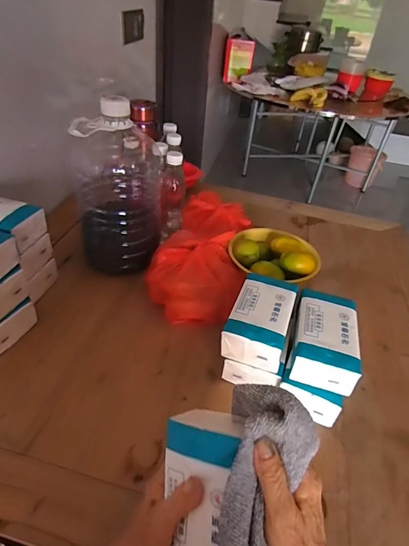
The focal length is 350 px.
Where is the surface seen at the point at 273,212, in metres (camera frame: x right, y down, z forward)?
(0.210, -0.184, 1.062)

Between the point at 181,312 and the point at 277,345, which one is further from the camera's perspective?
the point at 181,312

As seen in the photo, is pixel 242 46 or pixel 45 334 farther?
pixel 242 46

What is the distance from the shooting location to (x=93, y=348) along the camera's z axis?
0.594 m

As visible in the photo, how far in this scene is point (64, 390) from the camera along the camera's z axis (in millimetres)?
536

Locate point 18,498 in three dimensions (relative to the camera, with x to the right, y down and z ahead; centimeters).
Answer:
(-22.6, 27.3, 42.5)

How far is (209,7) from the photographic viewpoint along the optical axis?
2.041m

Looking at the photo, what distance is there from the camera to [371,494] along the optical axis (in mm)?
462

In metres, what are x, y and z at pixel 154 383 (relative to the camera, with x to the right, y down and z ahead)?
(-0.081, 0.177, 0.563)

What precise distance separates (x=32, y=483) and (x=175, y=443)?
237 millimetres

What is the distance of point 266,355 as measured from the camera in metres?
0.510

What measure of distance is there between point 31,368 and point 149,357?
0.187 metres

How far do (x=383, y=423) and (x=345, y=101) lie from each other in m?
2.428

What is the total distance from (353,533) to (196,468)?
0.830 ft

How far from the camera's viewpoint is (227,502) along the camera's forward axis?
27.5 cm

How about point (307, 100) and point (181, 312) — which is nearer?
point (181, 312)

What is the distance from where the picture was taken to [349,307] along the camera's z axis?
0.576 m

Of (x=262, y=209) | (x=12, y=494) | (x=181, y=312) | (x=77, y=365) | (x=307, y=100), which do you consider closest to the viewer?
(x=12, y=494)

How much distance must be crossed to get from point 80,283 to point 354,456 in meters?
0.572

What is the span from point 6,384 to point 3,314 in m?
0.108

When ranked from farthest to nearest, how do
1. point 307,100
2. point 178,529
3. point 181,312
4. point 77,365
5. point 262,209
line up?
1. point 307,100
2. point 262,209
3. point 181,312
4. point 77,365
5. point 178,529

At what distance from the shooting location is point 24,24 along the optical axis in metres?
0.835

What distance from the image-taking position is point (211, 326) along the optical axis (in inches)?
25.76
